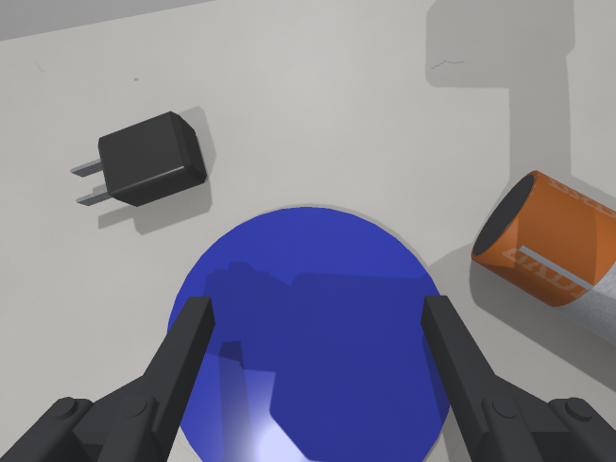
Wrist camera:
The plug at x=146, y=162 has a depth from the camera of 0.133 m.
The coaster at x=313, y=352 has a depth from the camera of 0.129 m.
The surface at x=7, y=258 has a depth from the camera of 0.156 m.
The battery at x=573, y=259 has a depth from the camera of 0.096 m.
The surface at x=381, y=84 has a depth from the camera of 0.144 m.
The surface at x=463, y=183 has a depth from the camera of 0.134 m.
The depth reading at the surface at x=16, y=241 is 0.156 m.
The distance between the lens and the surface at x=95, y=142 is 0.158 m.
